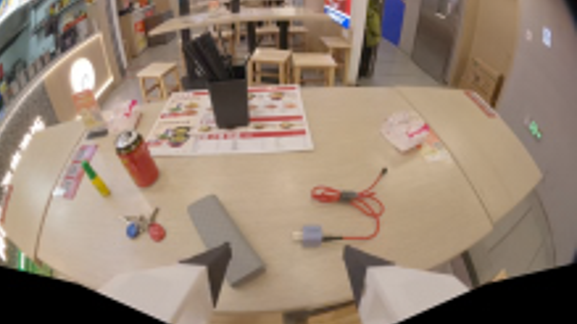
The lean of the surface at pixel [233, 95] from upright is 2°.
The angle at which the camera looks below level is 46°.
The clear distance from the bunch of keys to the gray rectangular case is 5.6cm.
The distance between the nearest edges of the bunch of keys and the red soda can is 6.7cm.
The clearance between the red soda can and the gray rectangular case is 12.3cm.
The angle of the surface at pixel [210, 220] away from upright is 89°.
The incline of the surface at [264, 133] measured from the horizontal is 1°.
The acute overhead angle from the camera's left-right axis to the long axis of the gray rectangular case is 52°.
